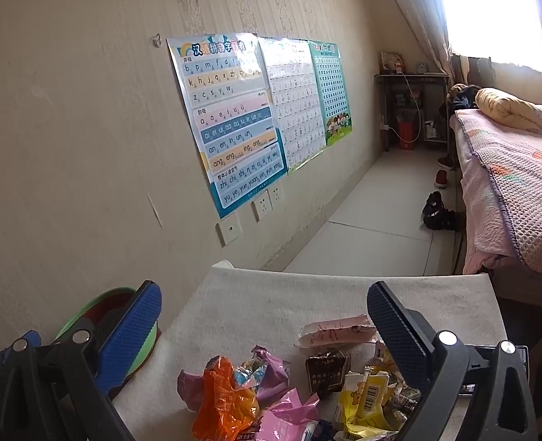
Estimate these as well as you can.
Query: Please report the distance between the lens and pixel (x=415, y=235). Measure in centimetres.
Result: That's 111.5 centimetres.
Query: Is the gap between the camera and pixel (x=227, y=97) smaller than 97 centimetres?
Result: yes
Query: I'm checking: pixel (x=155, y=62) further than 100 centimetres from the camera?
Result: no
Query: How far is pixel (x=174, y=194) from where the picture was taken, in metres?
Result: 0.672 metres from the camera.
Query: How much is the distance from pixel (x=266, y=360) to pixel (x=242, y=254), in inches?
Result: ~26.6 inches
